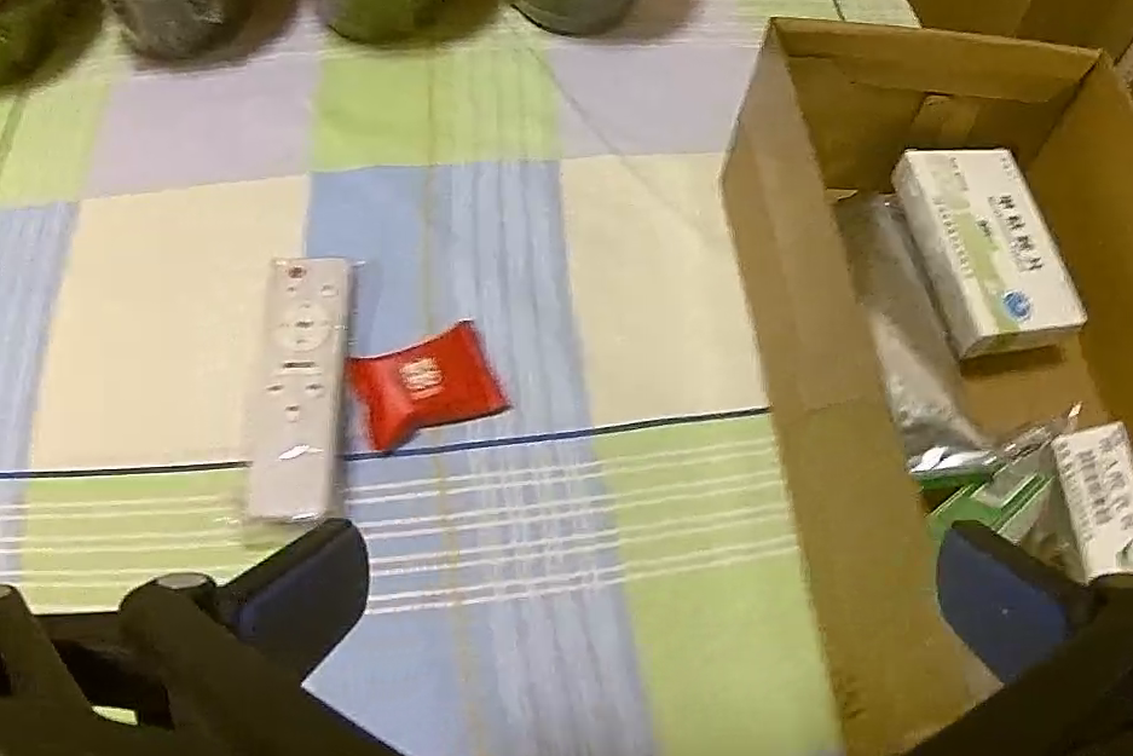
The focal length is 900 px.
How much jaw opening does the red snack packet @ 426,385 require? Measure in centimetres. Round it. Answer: 4 centimetres.
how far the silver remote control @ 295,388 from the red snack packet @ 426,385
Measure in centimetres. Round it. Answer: 6 centimetres.
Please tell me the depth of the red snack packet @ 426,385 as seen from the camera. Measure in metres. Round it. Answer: 0.41 metres.
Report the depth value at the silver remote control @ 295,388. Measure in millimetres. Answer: 400 millimetres.
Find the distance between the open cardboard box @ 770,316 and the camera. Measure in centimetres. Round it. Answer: 45 centimetres.
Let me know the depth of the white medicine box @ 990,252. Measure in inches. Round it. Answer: 18 inches.
